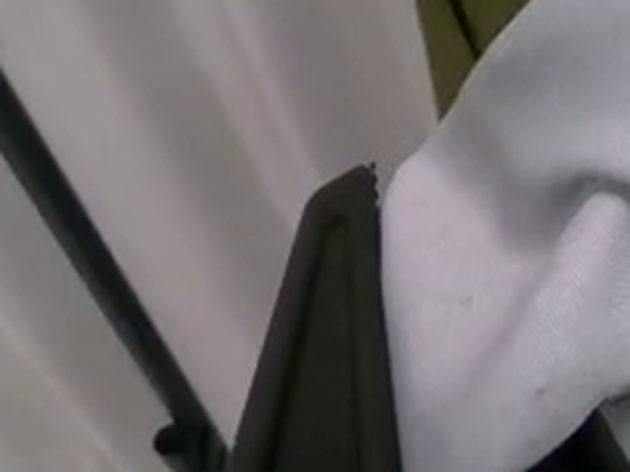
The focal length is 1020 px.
**What's the distance to pixel column 246, row 159 from the camera position? Tell me briefly.**
It's 120.5 cm away.

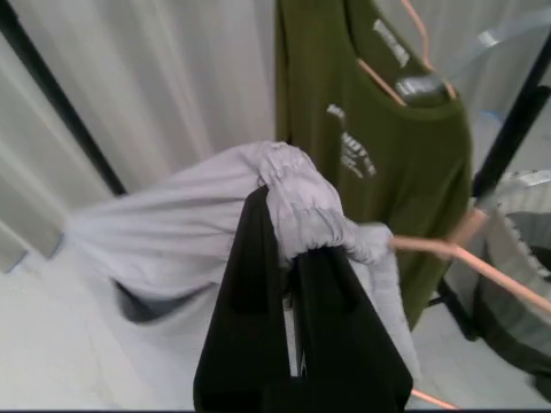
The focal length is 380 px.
**What's the distance to pixel column 155, row 134 from the camera position? Tell me briefly.**
It's 118.1 cm away.

